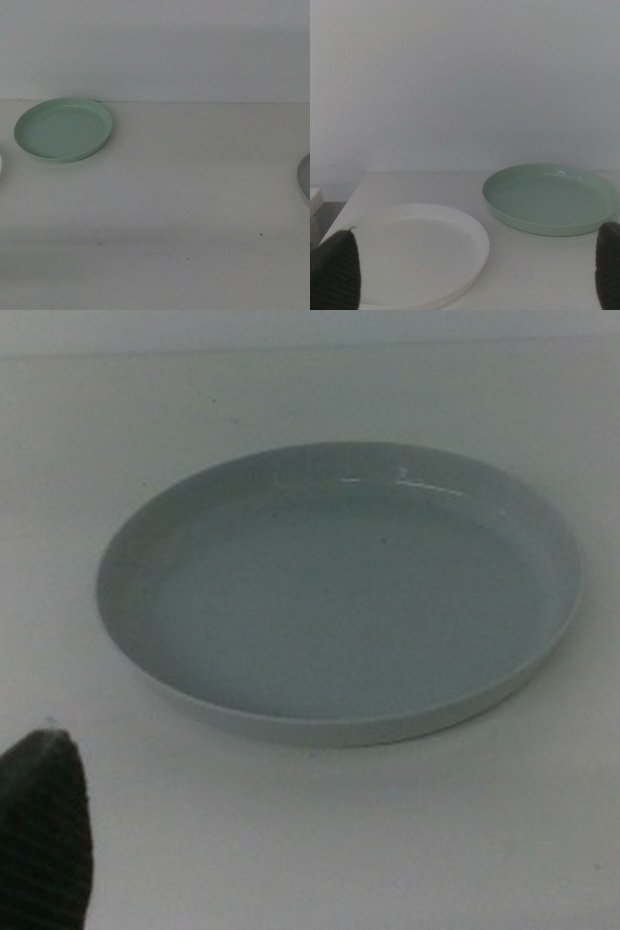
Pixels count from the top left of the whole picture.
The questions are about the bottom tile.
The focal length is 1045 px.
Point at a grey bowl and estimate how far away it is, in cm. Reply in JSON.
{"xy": [339, 588], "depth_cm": 40.7}
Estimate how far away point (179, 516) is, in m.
0.434
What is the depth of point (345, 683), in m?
0.362
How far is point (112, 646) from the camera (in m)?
0.389
